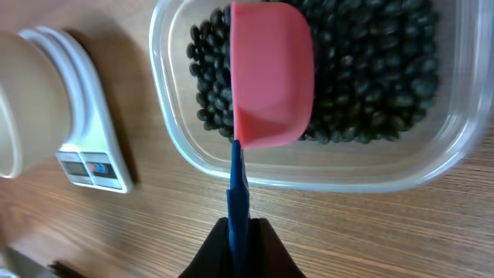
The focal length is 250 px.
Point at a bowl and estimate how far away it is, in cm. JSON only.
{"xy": [342, 177], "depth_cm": 12.0}
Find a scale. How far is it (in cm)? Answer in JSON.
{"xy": [89, 157], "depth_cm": 33.7}
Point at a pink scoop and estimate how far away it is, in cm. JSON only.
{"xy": [272, 55], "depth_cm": 12.6}
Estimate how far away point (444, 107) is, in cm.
10.3
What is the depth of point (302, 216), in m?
0.223
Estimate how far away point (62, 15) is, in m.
0.310
